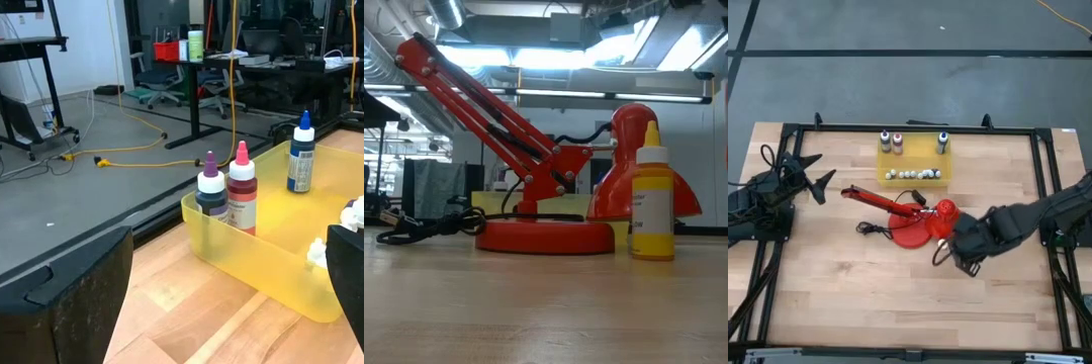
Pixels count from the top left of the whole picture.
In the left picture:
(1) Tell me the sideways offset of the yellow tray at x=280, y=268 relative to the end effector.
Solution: right: 60 millimeters
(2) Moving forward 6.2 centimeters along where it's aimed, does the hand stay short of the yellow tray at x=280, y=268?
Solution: yes
